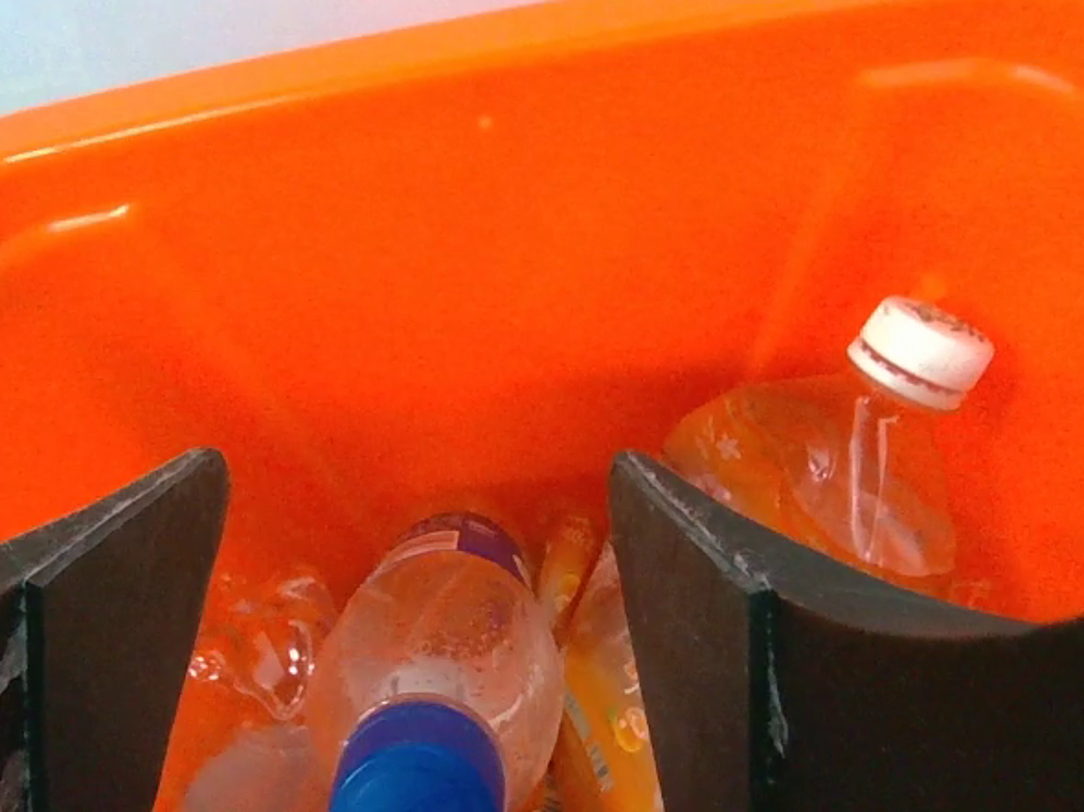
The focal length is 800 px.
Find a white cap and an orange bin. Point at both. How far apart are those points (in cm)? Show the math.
White cap: at (917, 351), depth ~ 20.7 cm
Orange bin: at (392, 261), depth ~ 22.3 cm
Gap across the image ~ 14.1 cm
Depth gap = 22.3 - 20.7 = 1.6 cm
Straight-line distance = sqrt(gap across the image**2 + depth gap**2) = sqrt(14.1**2 + 1.6**2) = 14.2 cm
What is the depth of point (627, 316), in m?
0.26
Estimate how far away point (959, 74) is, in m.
0.18
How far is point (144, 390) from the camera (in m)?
0.24
